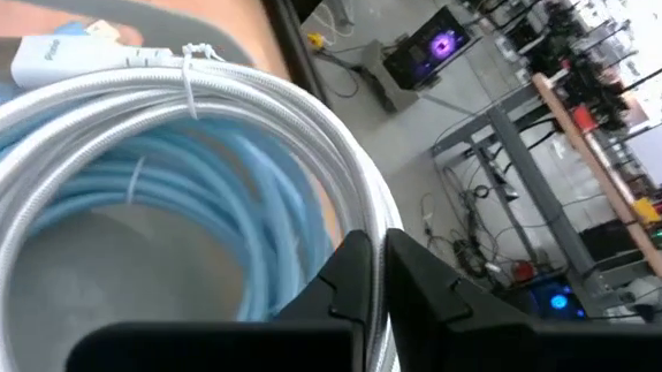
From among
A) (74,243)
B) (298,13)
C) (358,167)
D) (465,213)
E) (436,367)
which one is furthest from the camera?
(465,213)

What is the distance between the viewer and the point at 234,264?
0.662 feet

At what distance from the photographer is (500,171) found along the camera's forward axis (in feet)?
9.055

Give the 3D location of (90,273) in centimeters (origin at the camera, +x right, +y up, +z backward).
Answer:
(-10.1, -3.7, -15.8)

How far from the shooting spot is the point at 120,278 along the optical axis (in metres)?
0.164

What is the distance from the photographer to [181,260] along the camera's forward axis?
184 millimetres

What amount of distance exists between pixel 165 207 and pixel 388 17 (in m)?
3.597

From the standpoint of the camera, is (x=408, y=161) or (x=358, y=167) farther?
(x=408, y=161)

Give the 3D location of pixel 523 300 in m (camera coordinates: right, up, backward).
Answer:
(1.106, -0.656, -2.100)

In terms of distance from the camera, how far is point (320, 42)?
2318 mm

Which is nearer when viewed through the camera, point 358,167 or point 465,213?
point 358,167

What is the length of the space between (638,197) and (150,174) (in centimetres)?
278.2

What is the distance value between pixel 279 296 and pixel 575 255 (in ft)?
7.920

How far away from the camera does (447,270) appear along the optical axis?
0.077m

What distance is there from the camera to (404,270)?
78mm

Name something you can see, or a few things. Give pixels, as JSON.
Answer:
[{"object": "coiled white USB cable", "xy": [255, 98]}, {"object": "blue cable", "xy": [139, 190]}]

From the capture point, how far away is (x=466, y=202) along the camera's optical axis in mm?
2688

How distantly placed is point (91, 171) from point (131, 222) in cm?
5.2
